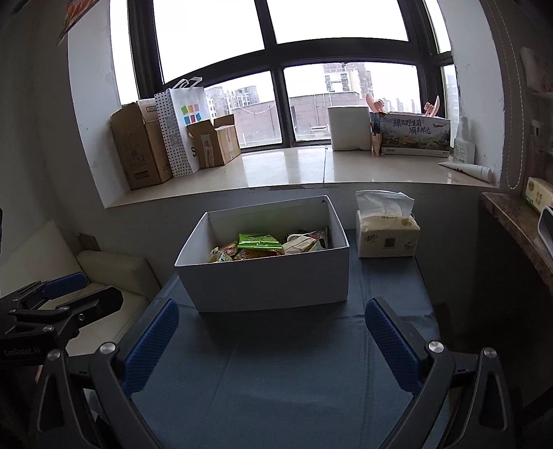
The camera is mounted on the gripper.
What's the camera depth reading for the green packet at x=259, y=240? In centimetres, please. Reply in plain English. From the viewpoint of this photo, the green packet at x=259, y=240 is 43.4 centimeters away.
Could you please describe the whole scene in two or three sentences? A dark blue table stands in front of a wide window, with a white box of small packets and a pack of tissues on it. The windowsill holds cardboard boxes, a paper bag and a few other items, and buildings can be seen outside. Black robot arms with blue pads reach in from the bottom and left, and there is a cream-coloured seat on the left.
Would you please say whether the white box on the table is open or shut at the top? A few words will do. Open at the top
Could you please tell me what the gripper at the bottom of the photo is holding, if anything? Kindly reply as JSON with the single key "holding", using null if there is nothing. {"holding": null}
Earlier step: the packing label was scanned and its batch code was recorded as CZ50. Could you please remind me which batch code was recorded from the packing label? Batch code CZ50
